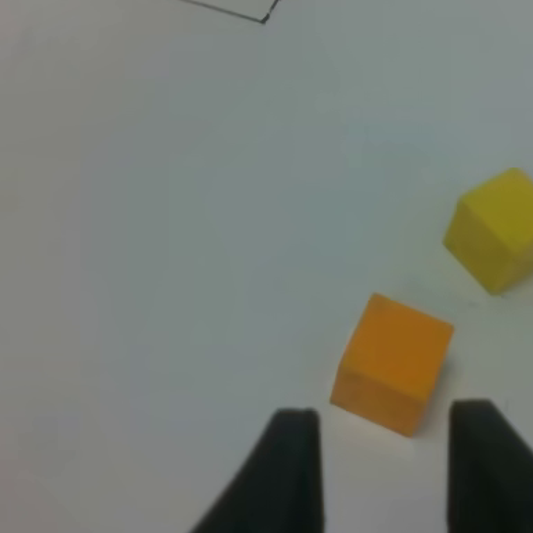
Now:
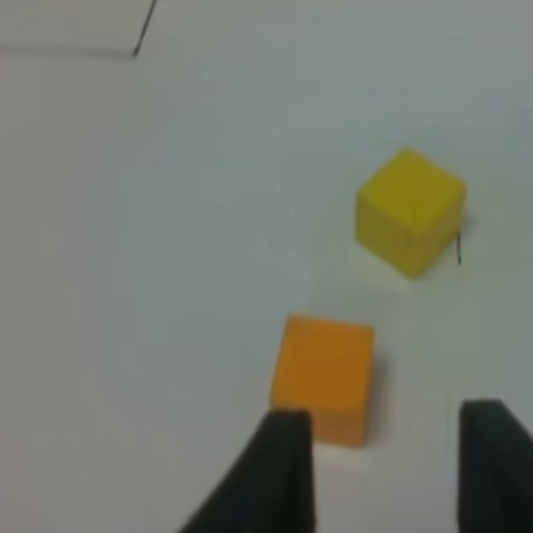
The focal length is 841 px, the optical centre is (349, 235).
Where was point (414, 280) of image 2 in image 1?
[493, 296]
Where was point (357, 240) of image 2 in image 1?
[444, 244]
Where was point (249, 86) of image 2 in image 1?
[366, 77]
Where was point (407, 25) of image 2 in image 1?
[527, 55]
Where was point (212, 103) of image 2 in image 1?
[327, 85]
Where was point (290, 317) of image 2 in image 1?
[374, 296]
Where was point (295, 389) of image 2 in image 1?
[369, 366]
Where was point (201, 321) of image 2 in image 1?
[281, 285]
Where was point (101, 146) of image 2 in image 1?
[216, 100]
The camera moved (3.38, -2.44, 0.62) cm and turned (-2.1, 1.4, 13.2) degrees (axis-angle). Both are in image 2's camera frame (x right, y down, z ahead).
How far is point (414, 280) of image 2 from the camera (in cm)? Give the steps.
Match in image 1: (493, 296)
Lens distortion: small
With the camera's turn undone = (493, 296) rotated by (2.1, -1.4, -13.2) degrees = (478, 233)
Disparity in x = 478 - 414 = 64 px
Pixels from centre = 478 - 349 = 129 px
Depth = (focal length * move right - pixels from centre * move ahead) / disparity = (841 * 3.38 - 129 * 0.62) / 64 = (2842.58 - 79.98) / 64 = 2762.6 / 64 = 43.2 cm
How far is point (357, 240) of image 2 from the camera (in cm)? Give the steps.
Match in image 1: (444, 244)
Lens distortion: small
With the camera's turn undone = (444, 244) rotated by (2.1, -1.4, -13.2) degrees = (419, 194)
Disparity in x = 419 - 357 = 62 px
Pixels from centre = 419 - 349 = 70 px
Depth = (focal length * move right - pixels from centre * move ahead) / disparity = (841 * 3.38 - 70 * 0.62) / 62 = (2842.58 - 43.4) / 62 = 2799.18 / 62 = 45.1 cm
